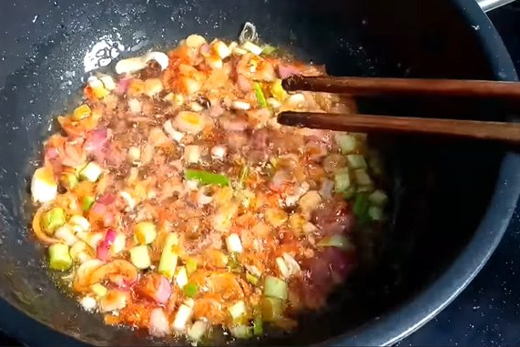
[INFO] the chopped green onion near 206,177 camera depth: 19.7 inches
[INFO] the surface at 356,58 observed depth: 20.9 inches
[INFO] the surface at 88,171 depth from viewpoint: 19.9 inches
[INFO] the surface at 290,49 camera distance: 21.6 inches
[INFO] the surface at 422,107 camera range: 19.4 inches
